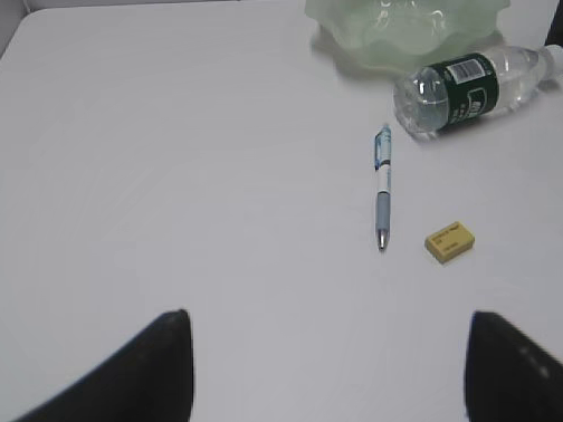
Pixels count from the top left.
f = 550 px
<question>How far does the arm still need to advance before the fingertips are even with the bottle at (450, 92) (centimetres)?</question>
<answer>Around 38.8cm forward.</answer>
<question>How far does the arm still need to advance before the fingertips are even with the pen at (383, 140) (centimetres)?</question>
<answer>Around 39.2cm forward.</answer>
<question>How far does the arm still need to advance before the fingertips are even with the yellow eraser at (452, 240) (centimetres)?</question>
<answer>Around 28.1cm forward.</answer>
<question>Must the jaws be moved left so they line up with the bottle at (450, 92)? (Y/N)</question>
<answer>N</answer>
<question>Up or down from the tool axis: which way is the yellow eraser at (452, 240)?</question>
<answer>It's down.</answer>
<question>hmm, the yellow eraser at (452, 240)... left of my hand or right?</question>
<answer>For the yellow eraser at (452, 240), it's right.</answer>
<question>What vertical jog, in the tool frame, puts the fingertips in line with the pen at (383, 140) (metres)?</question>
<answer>Shift 0.056m down.</answer>
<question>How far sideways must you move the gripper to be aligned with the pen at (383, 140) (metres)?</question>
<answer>Probably 0.058m to the right.</answer>
